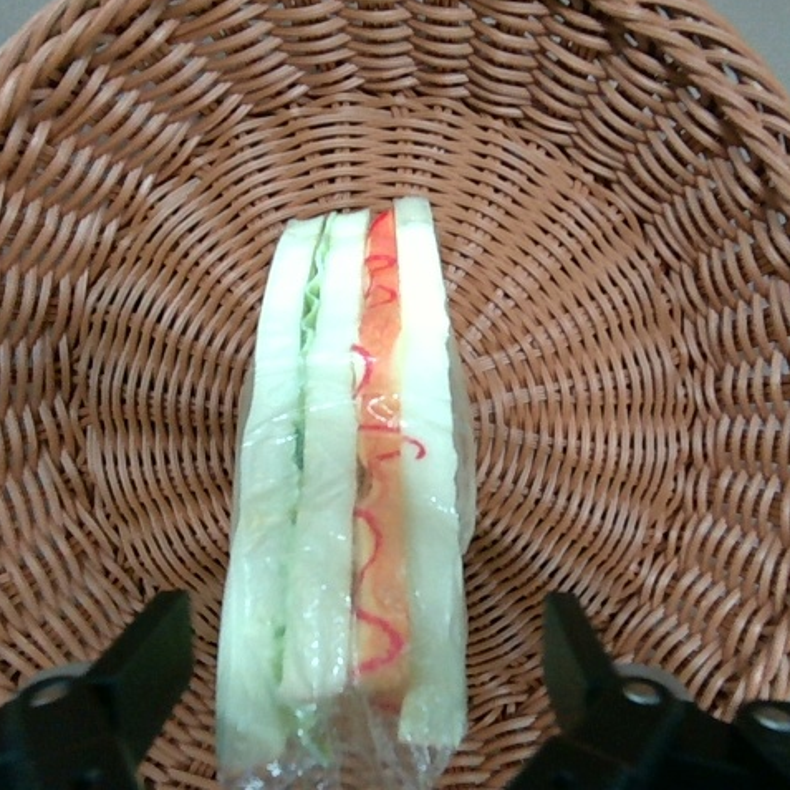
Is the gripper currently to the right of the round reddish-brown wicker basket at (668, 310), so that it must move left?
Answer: no
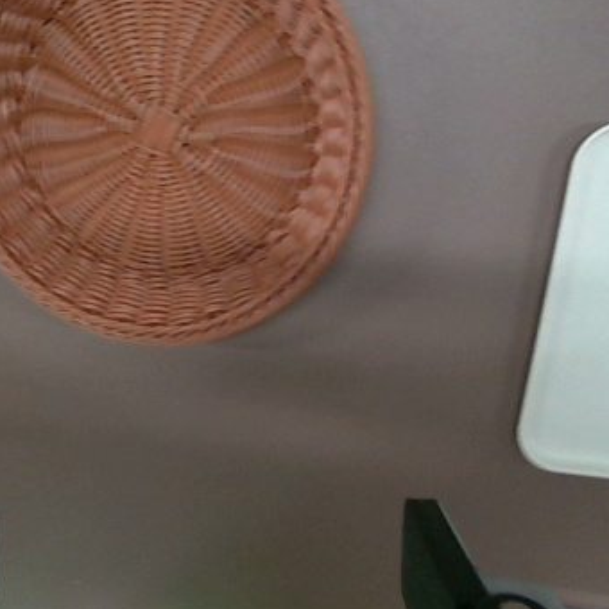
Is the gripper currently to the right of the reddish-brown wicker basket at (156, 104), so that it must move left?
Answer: yes
